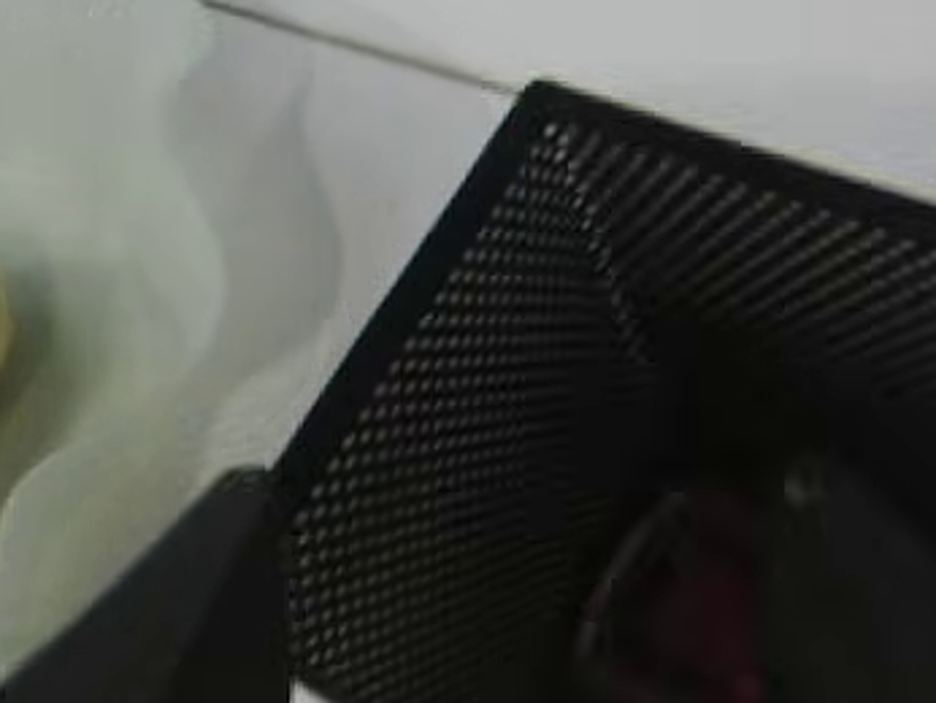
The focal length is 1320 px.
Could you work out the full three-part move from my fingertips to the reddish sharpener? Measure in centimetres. Right: 2.8 centimeters, then down: 7.0 centimeters, then forward: 6.2 centimeters.
